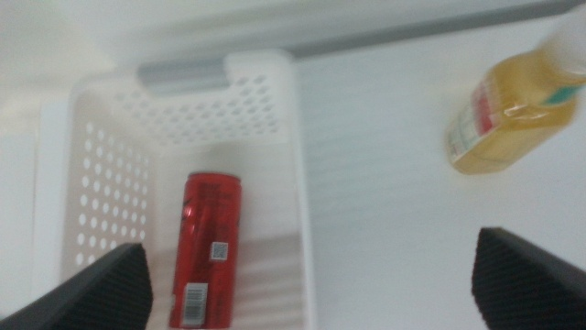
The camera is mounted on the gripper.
is it lined up with the dustbin @ (x=212, y=115) within 5cm or not
Answer in JSON.

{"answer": false}

How deep is the red can @ (x=206, y=249) relative to the fingertips, in the gripper's pointing direction, in centimetres? Roughly is fine. Answer in JSON.

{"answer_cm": 21}

find the forward offset of the yellow bottle @ (x=513, y=115) from the fingertips along the tool axis
Measure in centimetres. Roughly is fine. Answer in JSON.

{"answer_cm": 20}

In the left-right direction, how far is the yellow bottle @ (x=513, y=115) from the fingers, in centimetres? Roughly is fine. Answer in JSON. Use signs: + is right.

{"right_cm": 16}

Please estimate how far the dustbin @ (x=212, y=115) lies ahead of the gripper tips along its pointing axis. Measure in centimetres. Roughly is fine. Answer in JSON.

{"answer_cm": 29}

If you want to line up with the red can @ (x=206, y=249), is it a left or a right move? Answer in JSON.

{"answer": "left"}

